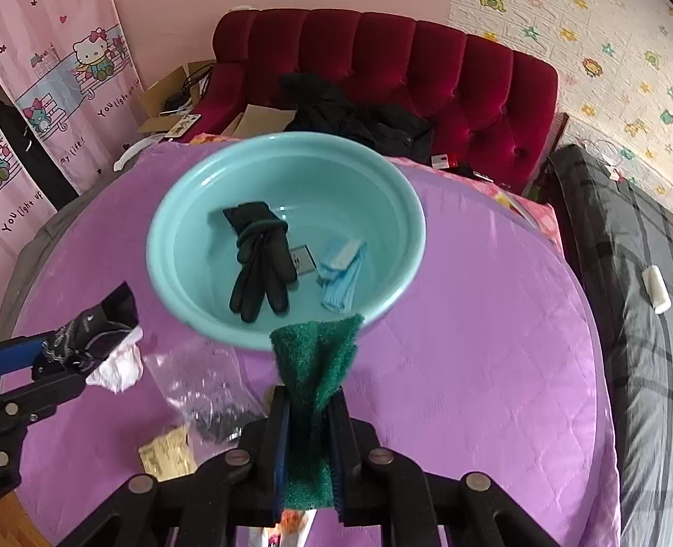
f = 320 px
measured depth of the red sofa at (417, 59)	34.0 in
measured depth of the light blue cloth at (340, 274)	13.3 in
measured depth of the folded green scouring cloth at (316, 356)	4.4 in
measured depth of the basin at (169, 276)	10.4 in
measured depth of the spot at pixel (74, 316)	12.6 in
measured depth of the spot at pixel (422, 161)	38.9 in
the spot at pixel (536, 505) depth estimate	8.4 in
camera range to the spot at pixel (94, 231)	15.5 in
